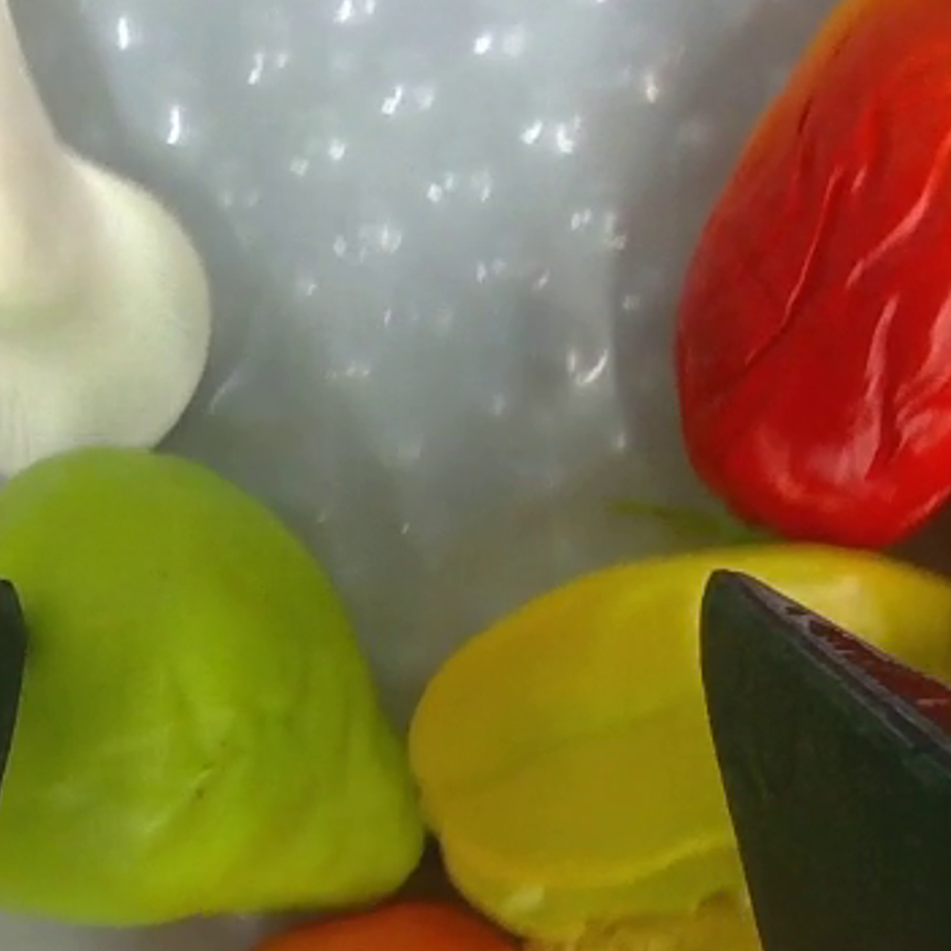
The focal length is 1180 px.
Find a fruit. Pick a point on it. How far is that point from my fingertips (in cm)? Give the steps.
Where the fingertips would meet: pixel (358, 608), depth: about 14.9 cm
Fruit: pixel (207, 776), depth: about 14.3 cm
Ahead = object depth - fingertip depth = 14.3 - 14.9 = -0.6 cm
Right of the fingertips: about -1.8 cm
Down from the fingertips: about 2.0 cm
Distance = sqrt(ahead^2 + right^2 + down^2) = sqrt((-0.6)^2 + (-1.8)^2 + 2.0^2) = 2.8 cm
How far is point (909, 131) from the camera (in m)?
0.155
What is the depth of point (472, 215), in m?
0.201
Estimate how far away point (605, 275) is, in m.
0.202
